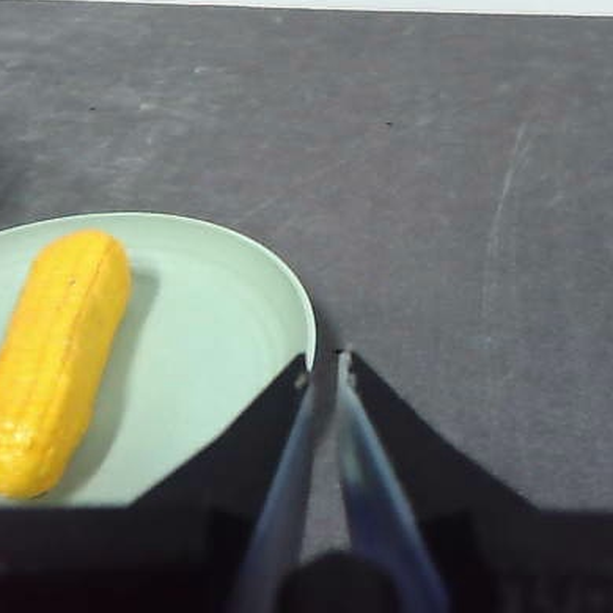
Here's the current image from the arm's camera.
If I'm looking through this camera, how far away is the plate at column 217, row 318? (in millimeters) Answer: Approximately 327 millimeters.
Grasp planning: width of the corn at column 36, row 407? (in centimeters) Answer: 3.7 centimeters, roughly.
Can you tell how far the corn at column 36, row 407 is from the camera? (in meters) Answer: About 0.243 meters.
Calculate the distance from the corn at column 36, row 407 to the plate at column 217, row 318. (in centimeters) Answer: Roughly 9.9 centimeters in a straight line.
